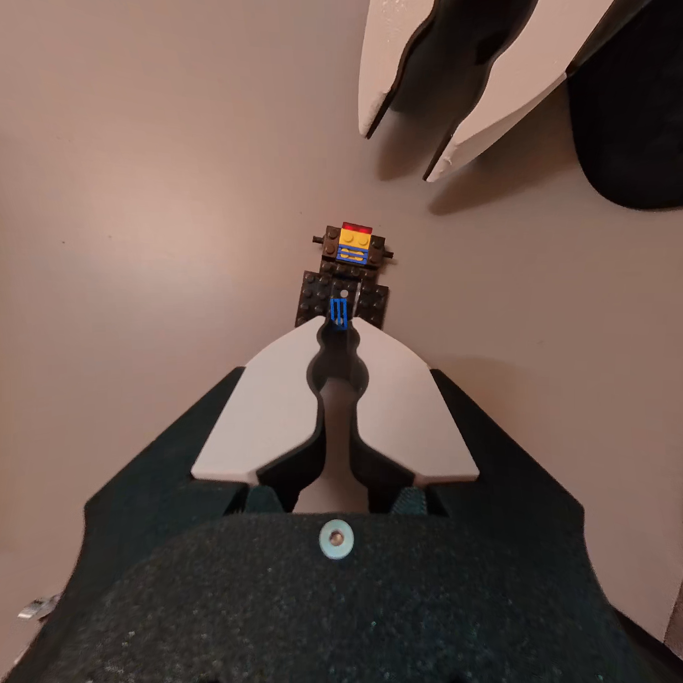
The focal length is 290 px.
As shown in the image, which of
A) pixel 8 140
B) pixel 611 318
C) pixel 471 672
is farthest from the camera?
pixel 611 318

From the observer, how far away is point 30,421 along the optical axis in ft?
0.511

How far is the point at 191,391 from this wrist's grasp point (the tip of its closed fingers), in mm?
93

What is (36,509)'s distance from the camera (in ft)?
0.522

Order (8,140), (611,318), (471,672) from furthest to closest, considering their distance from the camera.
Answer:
(611,318), (8,140), (471,672)

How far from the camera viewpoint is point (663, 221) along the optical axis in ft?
0.576

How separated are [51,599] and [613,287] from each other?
0.373 m

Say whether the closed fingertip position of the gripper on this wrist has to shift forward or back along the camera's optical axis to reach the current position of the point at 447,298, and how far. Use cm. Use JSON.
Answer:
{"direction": "forward", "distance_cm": 2.6}

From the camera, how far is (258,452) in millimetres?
67

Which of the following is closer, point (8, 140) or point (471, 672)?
point (471, 672)

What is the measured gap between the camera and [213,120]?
0.500 ft

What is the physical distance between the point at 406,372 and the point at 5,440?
21.7 centimetres

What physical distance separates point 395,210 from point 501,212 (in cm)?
6.3

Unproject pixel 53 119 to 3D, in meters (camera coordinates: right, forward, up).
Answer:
(-0.147, 0.146, 0.113)

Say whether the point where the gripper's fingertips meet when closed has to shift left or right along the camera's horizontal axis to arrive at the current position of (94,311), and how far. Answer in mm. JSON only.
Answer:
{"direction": "left", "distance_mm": 132}

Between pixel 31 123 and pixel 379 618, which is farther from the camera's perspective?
pixel 31 123

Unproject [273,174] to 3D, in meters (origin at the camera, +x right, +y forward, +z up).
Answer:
(-0.038, 0.157, 0.091)

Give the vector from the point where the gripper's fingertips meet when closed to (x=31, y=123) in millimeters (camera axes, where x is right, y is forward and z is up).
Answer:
(-156, 2, 102)

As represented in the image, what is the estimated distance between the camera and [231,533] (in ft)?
0.162

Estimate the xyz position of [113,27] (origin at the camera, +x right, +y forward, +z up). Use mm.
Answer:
(-116, 145, 159)

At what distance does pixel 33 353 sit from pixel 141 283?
0.222ft

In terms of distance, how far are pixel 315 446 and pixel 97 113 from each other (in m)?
0.202

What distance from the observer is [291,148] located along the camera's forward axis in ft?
0.514

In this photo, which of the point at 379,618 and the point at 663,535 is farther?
the point at 663,535

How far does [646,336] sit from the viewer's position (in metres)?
0.181

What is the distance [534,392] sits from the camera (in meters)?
0.178

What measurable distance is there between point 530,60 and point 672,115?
11.9cm
